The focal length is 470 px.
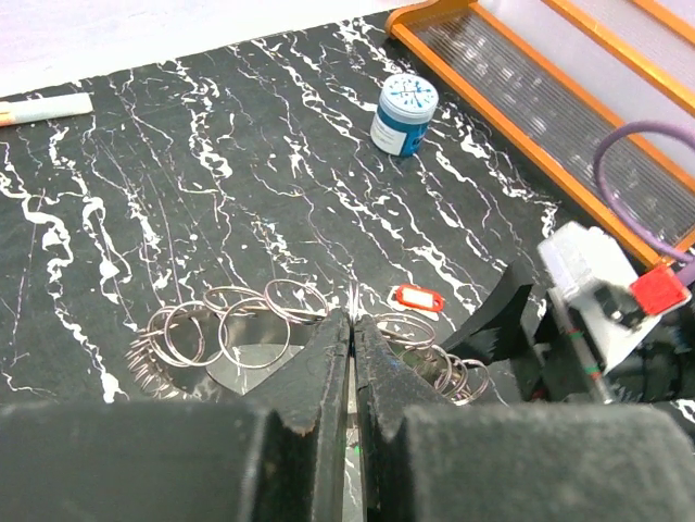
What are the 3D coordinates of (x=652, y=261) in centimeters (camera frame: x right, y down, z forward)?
(34.2, 0.1, 51.4)

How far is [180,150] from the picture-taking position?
50.9cm

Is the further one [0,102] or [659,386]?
[0,102]

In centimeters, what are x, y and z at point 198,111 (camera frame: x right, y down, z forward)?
(-17.2, -17.2, 54.5)

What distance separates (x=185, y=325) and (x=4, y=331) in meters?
0.14

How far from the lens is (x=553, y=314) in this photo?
0.963 feet

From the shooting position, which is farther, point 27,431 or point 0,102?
point 0,102

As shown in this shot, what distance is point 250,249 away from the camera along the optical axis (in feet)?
1.51

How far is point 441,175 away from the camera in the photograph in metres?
0.56

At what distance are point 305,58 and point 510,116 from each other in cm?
28.7

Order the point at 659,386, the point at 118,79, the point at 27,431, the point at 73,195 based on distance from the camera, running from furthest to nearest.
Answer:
the point at 118,79 → the point at 73,195 → the point at 659,386 → the point at 27,431

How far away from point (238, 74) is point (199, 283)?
30.0cm

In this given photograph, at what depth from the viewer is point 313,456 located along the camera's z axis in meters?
0.05

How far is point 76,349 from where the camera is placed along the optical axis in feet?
1.25

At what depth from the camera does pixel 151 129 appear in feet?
1.70

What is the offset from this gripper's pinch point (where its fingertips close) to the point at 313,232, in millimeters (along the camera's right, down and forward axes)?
(-36, -49, 334)

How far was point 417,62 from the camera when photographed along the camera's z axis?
67.4cm

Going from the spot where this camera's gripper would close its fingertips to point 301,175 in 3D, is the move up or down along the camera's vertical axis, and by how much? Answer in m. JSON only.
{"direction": "up", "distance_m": 0.113}

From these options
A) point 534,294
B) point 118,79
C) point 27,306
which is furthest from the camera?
point 118,79

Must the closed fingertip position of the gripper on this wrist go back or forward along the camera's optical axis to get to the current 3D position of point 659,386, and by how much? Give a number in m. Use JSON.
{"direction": "forward", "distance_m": 0.135}

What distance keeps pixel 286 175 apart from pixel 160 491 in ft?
1.64

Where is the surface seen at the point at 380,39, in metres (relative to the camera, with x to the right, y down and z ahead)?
(0.049, -0.324, 0.687)

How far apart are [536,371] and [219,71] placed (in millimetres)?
504

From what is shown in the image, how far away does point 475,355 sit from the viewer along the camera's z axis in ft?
1.14

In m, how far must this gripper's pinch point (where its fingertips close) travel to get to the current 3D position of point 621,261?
0.16

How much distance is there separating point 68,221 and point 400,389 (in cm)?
45.0
